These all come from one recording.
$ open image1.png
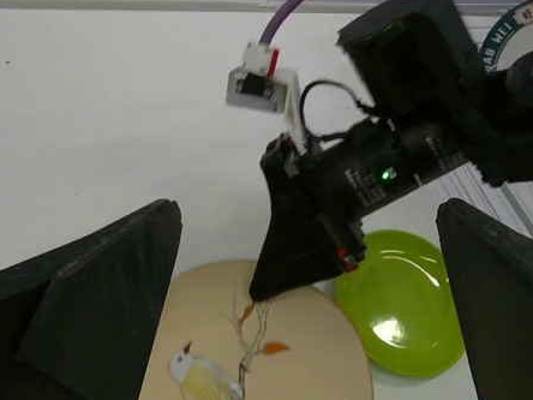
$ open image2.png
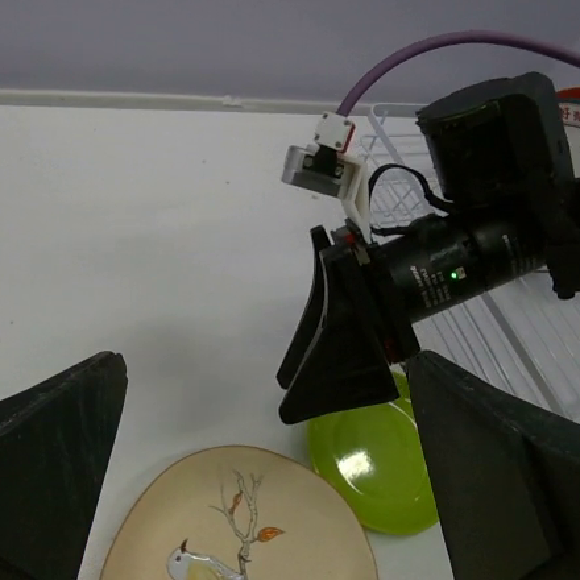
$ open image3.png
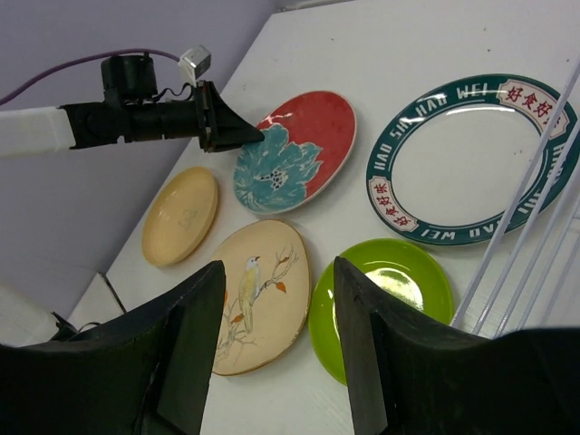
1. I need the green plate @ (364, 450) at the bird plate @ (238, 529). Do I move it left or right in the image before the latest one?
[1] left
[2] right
1
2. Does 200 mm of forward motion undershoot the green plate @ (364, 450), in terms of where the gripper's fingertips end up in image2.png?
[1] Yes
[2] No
2
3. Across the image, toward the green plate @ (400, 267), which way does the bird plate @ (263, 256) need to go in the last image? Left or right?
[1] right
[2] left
1
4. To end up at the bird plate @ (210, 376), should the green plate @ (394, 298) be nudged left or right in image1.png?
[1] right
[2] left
2
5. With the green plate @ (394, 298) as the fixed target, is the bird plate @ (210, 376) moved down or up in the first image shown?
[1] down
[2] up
2
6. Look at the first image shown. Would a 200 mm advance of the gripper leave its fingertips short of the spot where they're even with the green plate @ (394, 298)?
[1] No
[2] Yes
1
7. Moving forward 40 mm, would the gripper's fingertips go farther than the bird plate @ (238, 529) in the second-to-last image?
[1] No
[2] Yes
2
